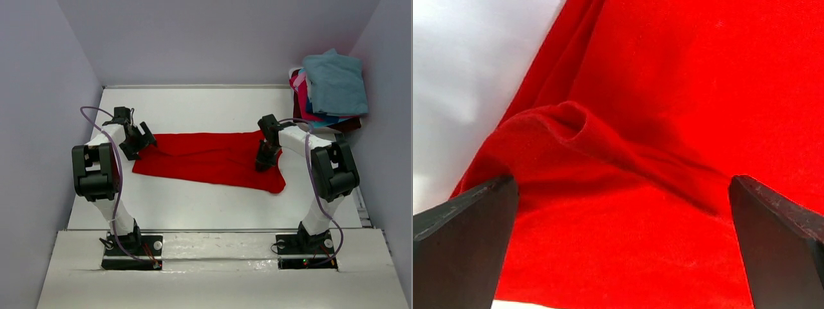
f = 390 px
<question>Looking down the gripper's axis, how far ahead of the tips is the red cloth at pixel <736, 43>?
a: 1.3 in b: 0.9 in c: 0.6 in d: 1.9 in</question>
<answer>d</answer>
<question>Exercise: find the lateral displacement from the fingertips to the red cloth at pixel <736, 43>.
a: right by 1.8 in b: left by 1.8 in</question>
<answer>a</answer>
